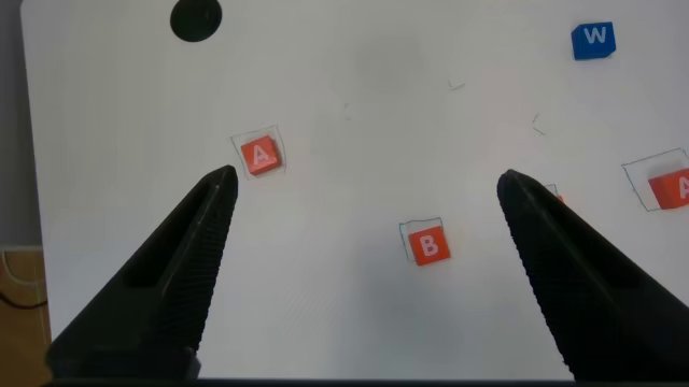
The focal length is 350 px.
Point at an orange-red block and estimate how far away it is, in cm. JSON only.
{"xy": [259, 151], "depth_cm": 33.4}
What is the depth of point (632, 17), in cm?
33.9
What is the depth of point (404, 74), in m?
0.349
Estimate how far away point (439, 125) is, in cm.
33.9
